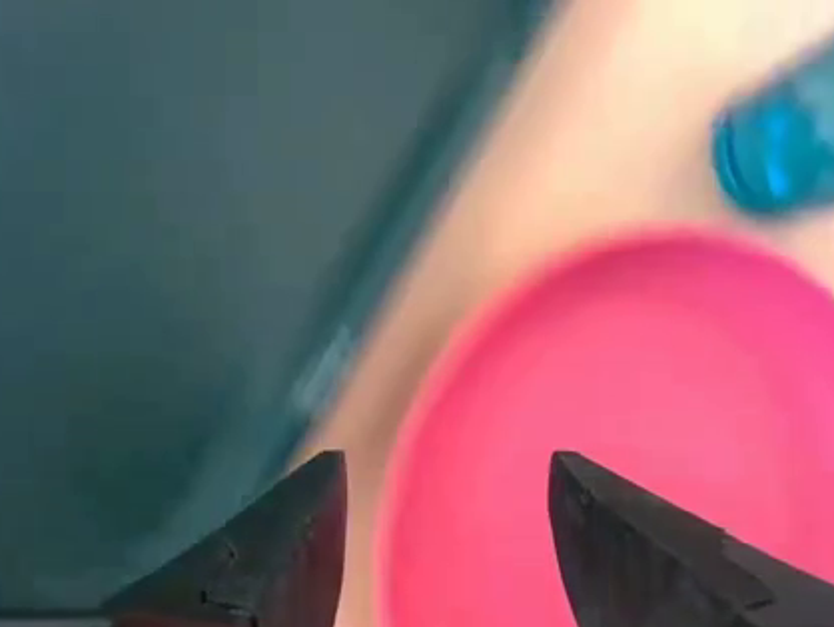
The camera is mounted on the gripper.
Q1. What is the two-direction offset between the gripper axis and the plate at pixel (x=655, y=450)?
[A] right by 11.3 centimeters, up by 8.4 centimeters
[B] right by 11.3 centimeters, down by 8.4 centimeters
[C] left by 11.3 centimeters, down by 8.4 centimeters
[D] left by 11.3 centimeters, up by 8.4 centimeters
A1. B

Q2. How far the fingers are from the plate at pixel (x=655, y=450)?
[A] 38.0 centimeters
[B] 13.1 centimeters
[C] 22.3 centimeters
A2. C

